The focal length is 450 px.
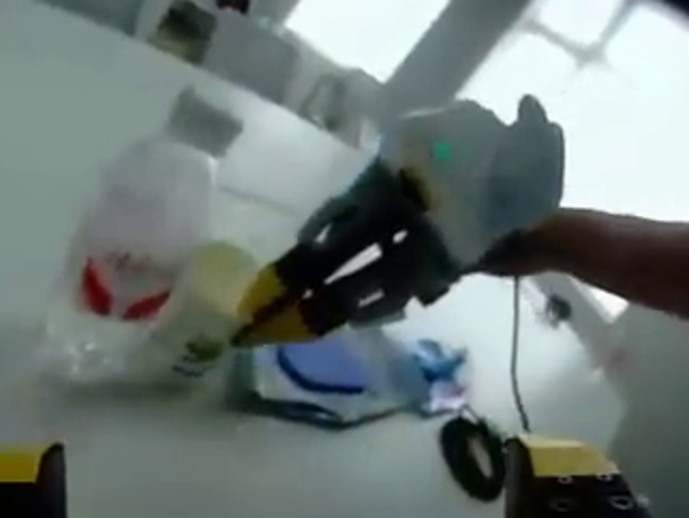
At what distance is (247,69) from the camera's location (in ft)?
5.384

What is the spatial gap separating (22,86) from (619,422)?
1692 millimetres

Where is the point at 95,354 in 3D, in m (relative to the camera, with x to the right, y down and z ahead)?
(-0.150, 0.059, 0.242)

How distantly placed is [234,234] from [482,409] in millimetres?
397

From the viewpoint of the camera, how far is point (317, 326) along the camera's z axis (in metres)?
0.247

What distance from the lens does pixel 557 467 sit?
9.3cm

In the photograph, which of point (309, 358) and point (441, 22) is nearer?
point (309, 358)

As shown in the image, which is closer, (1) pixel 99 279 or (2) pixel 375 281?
(1) pixel 99 279

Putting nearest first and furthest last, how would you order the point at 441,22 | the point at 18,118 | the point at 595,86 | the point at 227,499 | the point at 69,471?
1. the point at 69,471
2. the point at 227,499
3. the point at 18,118
4. the point at 595,86
5. the point at 441,22

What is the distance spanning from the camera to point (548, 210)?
193mm

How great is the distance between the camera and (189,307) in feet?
0.811

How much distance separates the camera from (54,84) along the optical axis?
1.538 ft

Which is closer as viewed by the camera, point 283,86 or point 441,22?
point 283,86

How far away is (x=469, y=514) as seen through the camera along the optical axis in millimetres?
378

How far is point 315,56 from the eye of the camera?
3854mm

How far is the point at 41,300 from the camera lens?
0.245 meters

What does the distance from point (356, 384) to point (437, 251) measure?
0.208 m

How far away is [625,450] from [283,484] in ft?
7.846

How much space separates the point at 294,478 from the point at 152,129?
1.583 ft

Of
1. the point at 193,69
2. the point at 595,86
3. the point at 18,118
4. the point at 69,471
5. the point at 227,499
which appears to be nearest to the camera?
the point at 69,471

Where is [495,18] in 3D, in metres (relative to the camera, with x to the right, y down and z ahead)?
(1.151, -1.706, 2.832)

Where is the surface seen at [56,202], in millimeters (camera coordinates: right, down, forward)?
(-238, -48, 322)

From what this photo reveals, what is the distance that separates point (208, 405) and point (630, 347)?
7.858 feet
